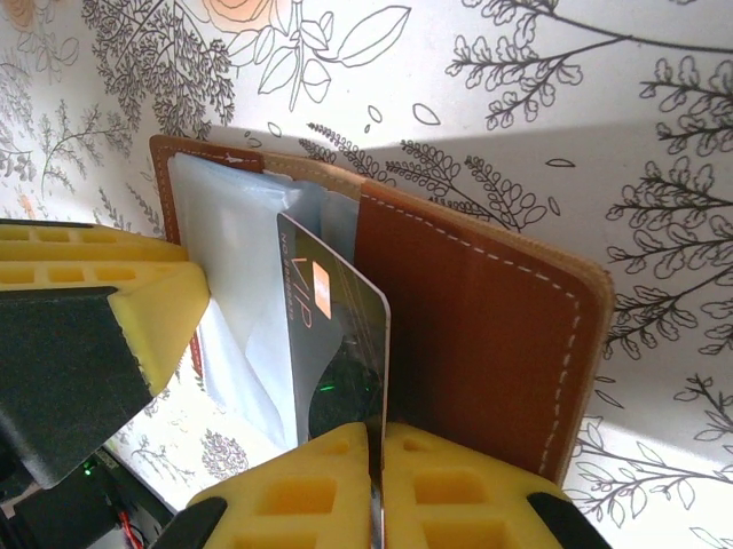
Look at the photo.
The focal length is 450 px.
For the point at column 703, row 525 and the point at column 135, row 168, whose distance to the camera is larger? the point at column 135, row 168
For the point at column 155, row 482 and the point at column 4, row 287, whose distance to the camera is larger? the point at column 155, row 482
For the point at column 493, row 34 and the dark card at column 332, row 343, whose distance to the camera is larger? the dark card at column 332, row 343
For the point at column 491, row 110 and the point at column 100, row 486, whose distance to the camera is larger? the point at column 100, row 486
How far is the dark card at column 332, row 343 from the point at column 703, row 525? ~8.3 cm
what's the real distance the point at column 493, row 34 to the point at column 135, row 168 ~15.1 cm
